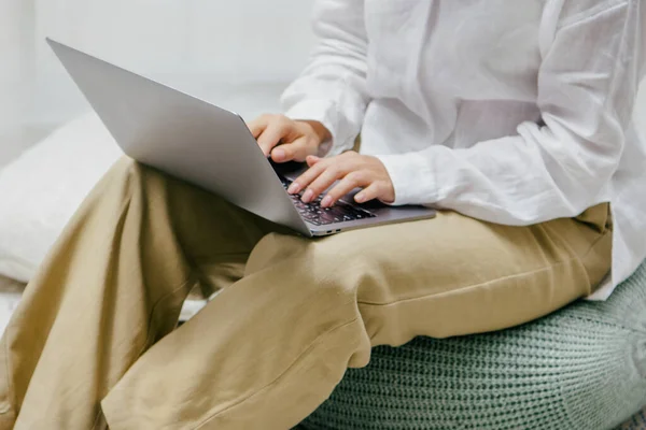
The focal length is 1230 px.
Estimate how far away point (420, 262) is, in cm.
133.3
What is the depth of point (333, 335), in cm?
128.5
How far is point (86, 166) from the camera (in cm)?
179.9
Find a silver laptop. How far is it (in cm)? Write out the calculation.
Location: (209, 148)
Endpoints: (47, 42), (432, 216)
Apparent size = √((432 - 47)² + (216 - 42)²) = 422 px
Actual size ≈ 44.0 cm
Distance = focal length × actual size / apparent size = 1230 × 44.0 / 422 = 128.2 cm
